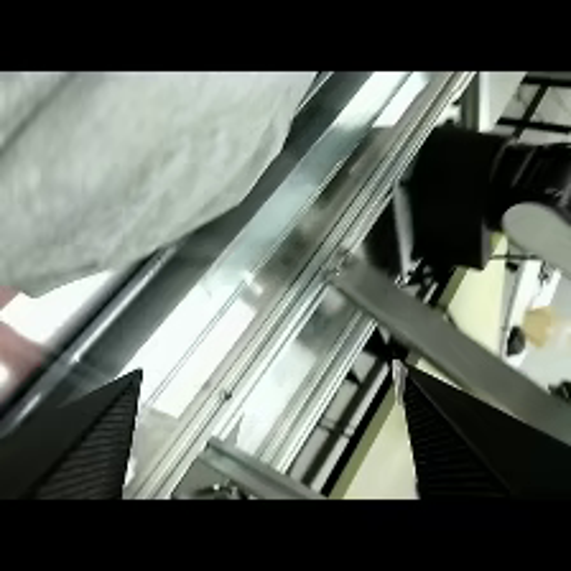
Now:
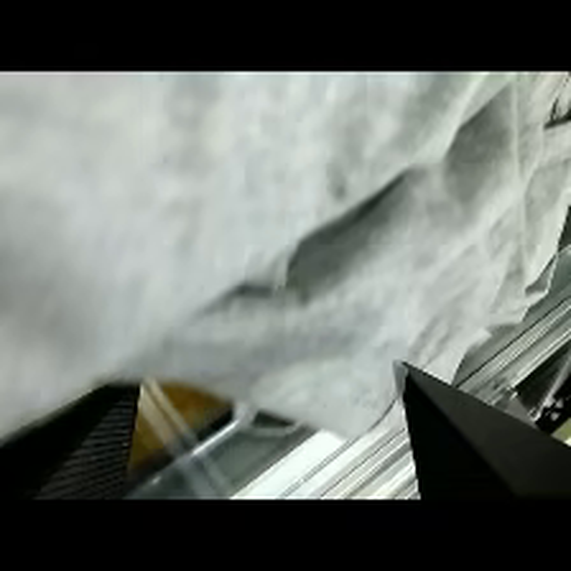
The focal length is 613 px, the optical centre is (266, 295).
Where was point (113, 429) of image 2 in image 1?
on the gripper
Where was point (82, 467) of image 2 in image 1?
on the gripper
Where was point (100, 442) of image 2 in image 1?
on the gripper
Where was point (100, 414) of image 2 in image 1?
on the gripper
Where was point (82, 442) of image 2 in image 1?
on the gripper
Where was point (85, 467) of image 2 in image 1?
on the gripper
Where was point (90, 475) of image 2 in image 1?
on the gripper
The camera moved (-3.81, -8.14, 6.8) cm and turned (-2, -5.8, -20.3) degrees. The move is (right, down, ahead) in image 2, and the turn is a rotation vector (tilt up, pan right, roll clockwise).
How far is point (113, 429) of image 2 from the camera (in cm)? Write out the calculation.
In image 1: it moves with the camera, so can't triangulate
Depth ~ 13.1 cm
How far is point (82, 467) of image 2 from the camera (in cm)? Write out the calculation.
In image 1: it moves with the camera, so can't triangulate
Depth ~ 11.3 cm
